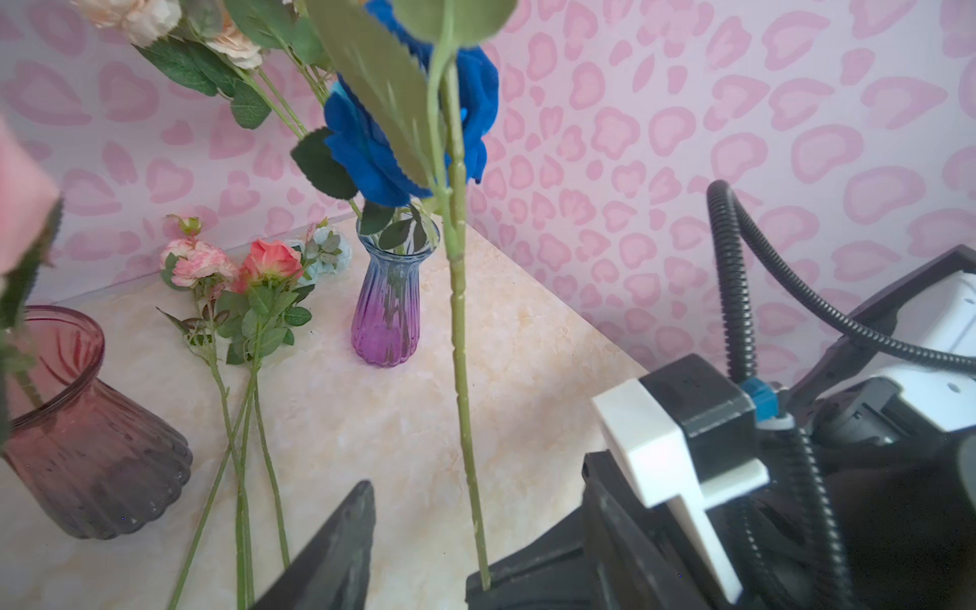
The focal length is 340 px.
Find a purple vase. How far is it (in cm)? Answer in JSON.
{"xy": [388, 308], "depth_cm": 45.9}
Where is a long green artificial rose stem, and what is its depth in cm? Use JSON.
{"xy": [282, 539], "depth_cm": 37.0}
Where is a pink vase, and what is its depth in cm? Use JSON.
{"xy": [99, 460], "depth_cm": 28.1}
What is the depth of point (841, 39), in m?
0.429
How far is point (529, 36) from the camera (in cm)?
65.7
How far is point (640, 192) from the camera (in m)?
0.644
